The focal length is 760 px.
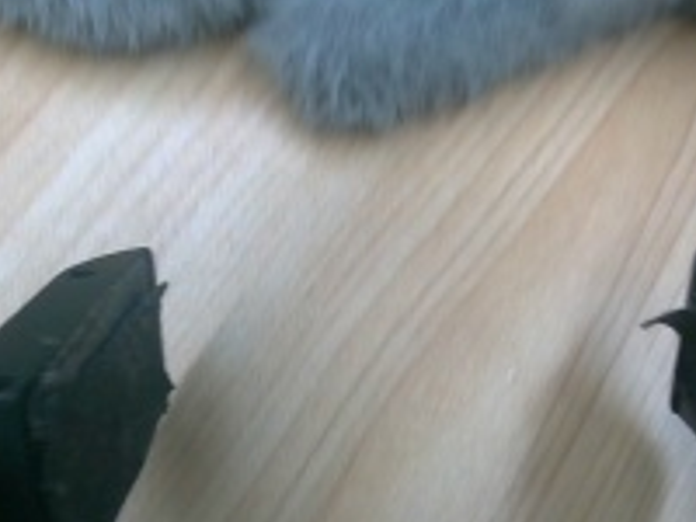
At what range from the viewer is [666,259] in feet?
0.387

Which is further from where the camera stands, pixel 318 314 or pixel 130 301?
pixel 318 314

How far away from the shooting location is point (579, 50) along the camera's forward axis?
0.133 meters

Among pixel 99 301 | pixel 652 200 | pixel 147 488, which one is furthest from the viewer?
pixel 652 200

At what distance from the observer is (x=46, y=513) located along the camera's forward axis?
0.065m

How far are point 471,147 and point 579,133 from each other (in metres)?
0.019

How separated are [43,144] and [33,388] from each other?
0.068 meters

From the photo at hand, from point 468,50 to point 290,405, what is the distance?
0.197ft

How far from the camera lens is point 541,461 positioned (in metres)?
0.105

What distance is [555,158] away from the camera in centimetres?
12.5

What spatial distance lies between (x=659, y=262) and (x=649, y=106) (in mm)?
29

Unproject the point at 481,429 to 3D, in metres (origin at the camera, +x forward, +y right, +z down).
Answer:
(0.106, 0.019, 0.024)

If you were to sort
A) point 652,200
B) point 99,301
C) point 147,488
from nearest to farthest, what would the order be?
point 99,301 → point 147,488 → point 652,200

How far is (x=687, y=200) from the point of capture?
4.83 inches

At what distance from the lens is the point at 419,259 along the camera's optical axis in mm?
117

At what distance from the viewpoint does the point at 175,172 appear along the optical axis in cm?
12.2

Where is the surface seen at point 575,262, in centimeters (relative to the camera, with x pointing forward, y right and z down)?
(11.7, 3.6, 0.0)

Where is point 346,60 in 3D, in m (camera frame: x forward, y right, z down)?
(0.116, 0.000, -0.030)

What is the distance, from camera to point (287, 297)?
114mm

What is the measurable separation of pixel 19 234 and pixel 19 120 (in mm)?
21

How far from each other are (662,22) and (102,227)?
104 millimetres

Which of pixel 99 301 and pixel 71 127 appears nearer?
pixel 99 301

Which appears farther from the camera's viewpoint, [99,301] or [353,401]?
[353,401]
